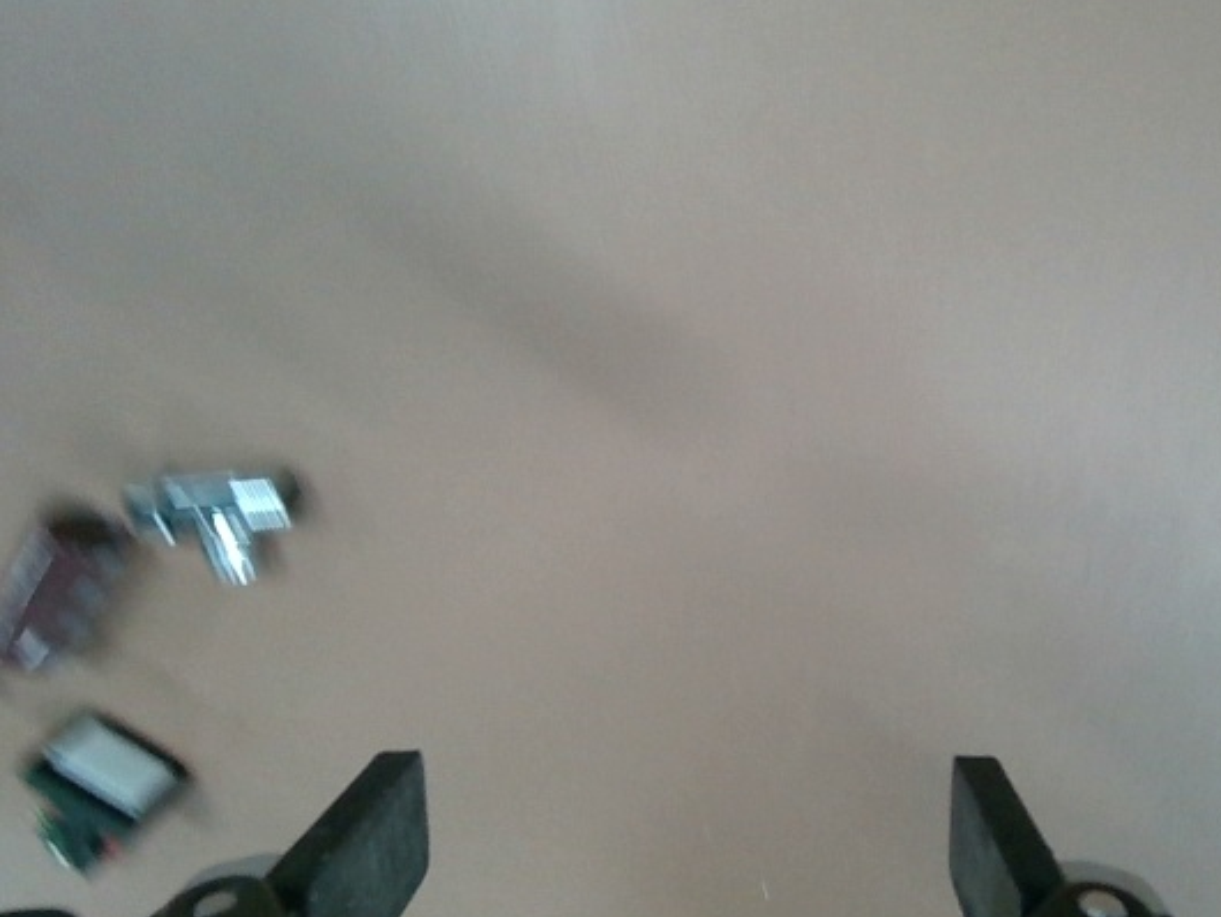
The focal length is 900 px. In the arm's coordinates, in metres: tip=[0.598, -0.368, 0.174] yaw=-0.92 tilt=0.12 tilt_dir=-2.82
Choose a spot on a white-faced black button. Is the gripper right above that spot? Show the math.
White-faced black button: pixel (104, 770)
Where the gripper would land: (736, 534)
Gap right in the picture ≈ -0.255 m
Gap up in the picture ≈ -0.094 m
Picture right, in the arm's axes = (cos(yaw), sin(yaw)) = (cos(-0.92), sin(-0.92)) = (0.606, -0.796)
Picture up, in the arm's axes = (-sin(yaw), cos(yaw)) = (0.796, 0.606)
Move = gap right × picture right + gap up × picture up = -0.255 × (0.606, -0.796) + (-0.094) × (0.796, 0.606) = (-0.229, 0.146) m
Target = tip + move = (0.598, -0.368) + (-0.229, 0.146) = (0.369, -0.222) m
Length of the move = √((-0.229)² + 0.146²) = 0.272 m
Lined up (within 0.02 m)? 0.272 ≥ 0.02, so no
